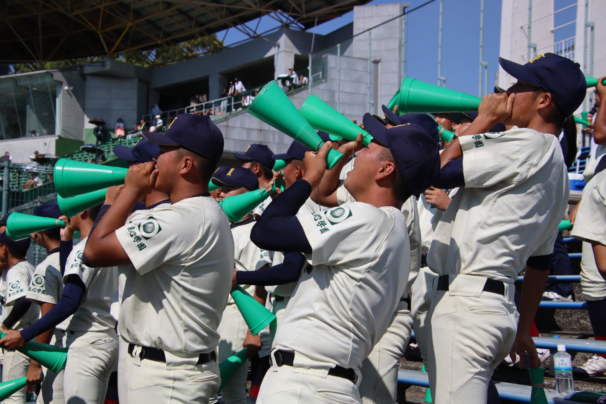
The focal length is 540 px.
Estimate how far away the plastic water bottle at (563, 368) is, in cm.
375.6
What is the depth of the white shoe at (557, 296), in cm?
592.6
